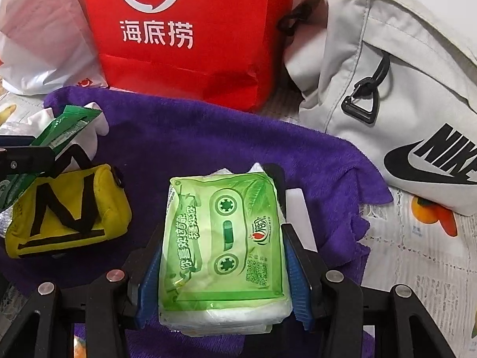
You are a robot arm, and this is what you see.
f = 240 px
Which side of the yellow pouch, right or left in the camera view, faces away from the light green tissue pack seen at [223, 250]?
Left.
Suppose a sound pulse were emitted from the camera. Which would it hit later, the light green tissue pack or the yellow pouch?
The yellow pouch.
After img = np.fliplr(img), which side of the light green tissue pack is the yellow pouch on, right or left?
Right.
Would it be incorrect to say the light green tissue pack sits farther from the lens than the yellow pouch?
Yes.
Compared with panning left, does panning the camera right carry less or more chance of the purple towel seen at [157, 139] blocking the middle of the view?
Less.
